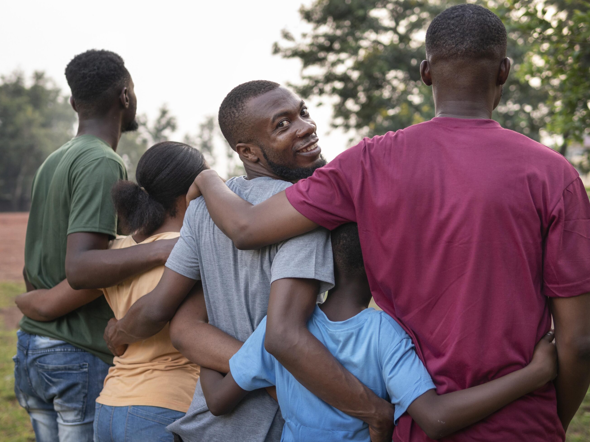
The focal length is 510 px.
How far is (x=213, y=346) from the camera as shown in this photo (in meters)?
1.85

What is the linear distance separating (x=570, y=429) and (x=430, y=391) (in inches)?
173

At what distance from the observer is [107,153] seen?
267 centimetres

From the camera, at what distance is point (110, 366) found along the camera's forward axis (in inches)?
105

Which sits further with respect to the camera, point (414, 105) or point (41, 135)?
point (41, 135)

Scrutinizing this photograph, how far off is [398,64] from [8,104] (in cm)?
4338

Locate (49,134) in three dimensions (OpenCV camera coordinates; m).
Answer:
(-24.19, -8.56, 50.29)

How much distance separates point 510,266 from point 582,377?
0.41 meters

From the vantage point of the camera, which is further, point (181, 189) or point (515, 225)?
point (181, 189)

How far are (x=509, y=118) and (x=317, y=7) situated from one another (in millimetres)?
6976

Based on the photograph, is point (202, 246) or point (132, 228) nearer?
point (202, 246)

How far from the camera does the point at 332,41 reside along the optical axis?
16710 millimetres

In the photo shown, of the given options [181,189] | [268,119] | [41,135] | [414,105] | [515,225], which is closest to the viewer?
[515,225]

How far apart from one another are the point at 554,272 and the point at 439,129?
1.73ft

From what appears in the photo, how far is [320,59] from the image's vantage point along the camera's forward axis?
676 inches

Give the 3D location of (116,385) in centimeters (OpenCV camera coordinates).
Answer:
(-77, 72, 221)

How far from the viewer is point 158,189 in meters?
2.39

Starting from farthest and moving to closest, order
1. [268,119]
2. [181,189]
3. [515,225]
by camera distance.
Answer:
[181,189], [268,119], [515,225]

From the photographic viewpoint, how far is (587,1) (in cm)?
381

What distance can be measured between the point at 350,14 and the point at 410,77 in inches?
114

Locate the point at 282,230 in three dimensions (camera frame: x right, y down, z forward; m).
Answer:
(-0.04, 0.03, 1.65)

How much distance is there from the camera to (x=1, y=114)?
154 feet

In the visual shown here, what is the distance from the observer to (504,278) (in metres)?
1.42
